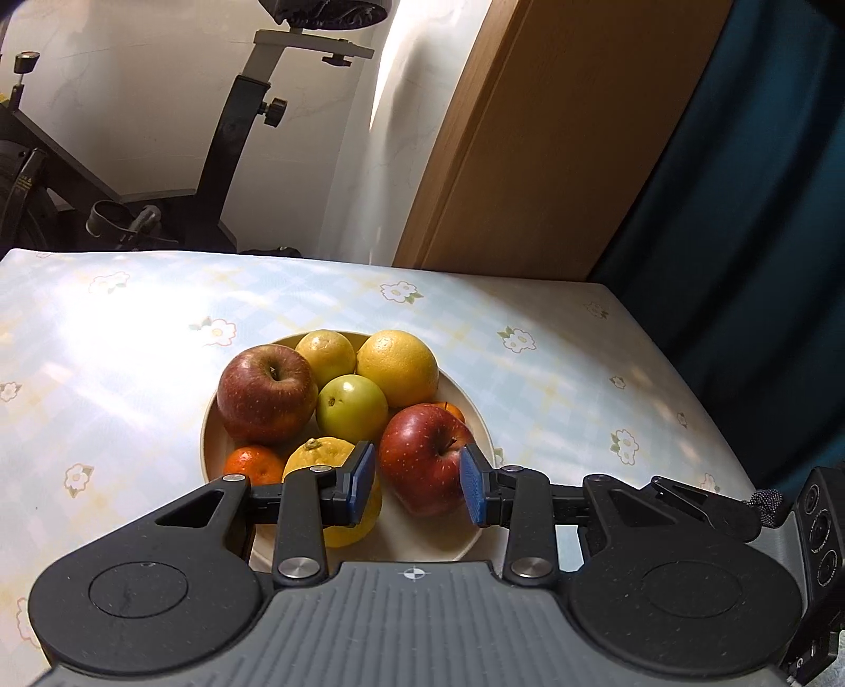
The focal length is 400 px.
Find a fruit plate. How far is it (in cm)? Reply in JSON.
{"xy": [397, 537], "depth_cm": 23.0}
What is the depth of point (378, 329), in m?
0.365
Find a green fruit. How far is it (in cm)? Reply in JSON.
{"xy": [350, 404], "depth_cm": 23.7}
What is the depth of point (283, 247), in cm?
104.4
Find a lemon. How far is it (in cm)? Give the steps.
Position in the image: (394, 359)
Opposite edges: (369, 337), (430, 398)
Size in pixels = √((430 - 369)² + (398 - 337)²) = 86 px
Physical size ≈ 6.0 cm
Depth = focal length · physical size / size in pixels = 400 · 6.0 / 86 = 27.9 cm
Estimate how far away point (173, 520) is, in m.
0.072
